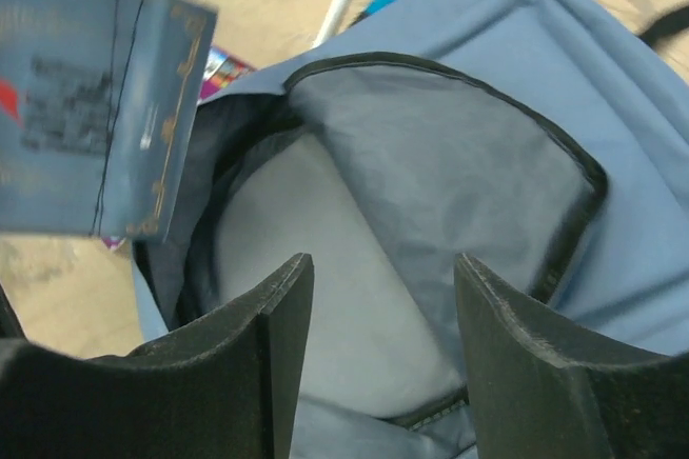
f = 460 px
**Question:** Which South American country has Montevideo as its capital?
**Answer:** Montevideo is the capital of Uruguay.

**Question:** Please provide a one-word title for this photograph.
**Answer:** Packing

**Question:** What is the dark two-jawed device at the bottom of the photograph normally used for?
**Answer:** Grasping and moving objects

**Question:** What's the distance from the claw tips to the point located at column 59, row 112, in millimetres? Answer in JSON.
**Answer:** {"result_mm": 193}

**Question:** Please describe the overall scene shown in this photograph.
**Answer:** An open fabric bag with dark edging lies on a beige surface, and the two dark jaws of a gripper extend into view from the bottom. A flat item with a decorative border appears at the upper left, and a few partly hidden colourful objects are visible near the top.

